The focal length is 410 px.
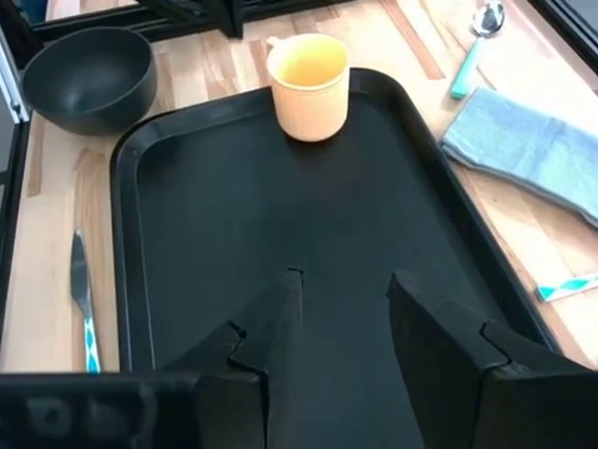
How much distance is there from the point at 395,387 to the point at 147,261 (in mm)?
268

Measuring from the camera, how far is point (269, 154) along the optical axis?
0.479 meters

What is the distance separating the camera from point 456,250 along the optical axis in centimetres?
39.8

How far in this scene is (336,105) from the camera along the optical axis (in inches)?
17.40

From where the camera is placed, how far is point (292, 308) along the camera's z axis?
0.085m

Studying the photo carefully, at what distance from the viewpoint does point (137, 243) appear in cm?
42.4

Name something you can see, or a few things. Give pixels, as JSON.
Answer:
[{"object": "orange cup", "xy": [310, 86]}]

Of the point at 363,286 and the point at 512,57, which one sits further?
the point at 512,57

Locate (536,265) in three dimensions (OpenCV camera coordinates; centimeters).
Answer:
(23.2, 3.9, 38.6)

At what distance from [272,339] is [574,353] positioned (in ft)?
1.246

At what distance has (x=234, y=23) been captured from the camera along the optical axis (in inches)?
13.87

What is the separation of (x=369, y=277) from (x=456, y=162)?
0.175m

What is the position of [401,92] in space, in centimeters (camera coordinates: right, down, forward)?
(12.4, -15.8, 48.2)

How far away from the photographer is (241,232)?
42.8cm

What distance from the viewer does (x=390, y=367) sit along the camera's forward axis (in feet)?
1.148

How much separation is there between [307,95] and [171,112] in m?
0.177

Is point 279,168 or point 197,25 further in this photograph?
point 197,25

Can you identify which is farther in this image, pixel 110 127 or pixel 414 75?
pixel 414 75
